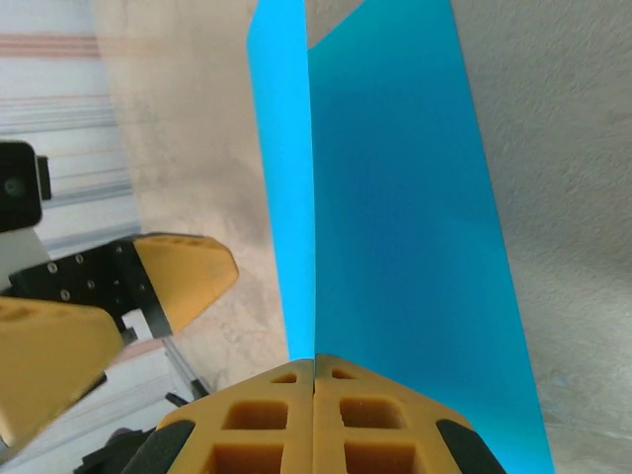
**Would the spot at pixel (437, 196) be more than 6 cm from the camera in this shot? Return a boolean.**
true

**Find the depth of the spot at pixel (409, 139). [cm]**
Approximately 13.1 cm.

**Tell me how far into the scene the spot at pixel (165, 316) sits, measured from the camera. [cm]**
Approximately 22.3 cm.

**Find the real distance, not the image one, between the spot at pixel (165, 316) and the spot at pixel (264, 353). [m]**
Somewhere around 0.106 m.

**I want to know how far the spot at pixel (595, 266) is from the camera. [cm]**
Around 9.7 cm.

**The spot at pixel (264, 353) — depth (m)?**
Depth: 0.306 m.

